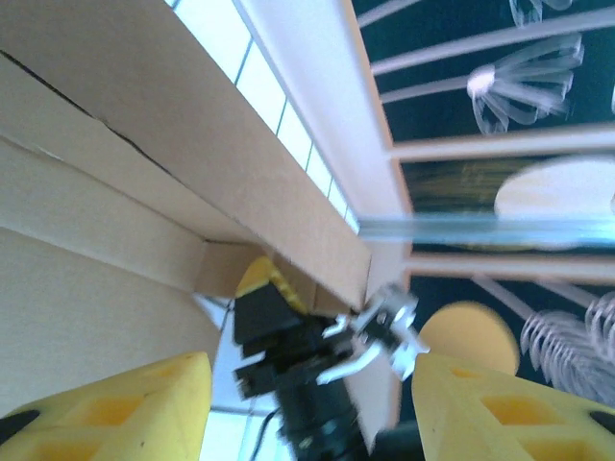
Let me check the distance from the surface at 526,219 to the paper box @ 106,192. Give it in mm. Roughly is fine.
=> 771
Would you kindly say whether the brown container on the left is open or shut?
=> It is open, with its inside in view.
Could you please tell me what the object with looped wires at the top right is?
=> It appears to be a whisk.
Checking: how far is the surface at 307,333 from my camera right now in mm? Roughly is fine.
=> 267
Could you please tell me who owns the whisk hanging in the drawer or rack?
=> Sorry, the photo can't show that.
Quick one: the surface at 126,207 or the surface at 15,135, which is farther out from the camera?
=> surface at 126,207
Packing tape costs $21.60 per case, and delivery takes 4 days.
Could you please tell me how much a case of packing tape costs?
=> A case of packing tape costs $21.60.
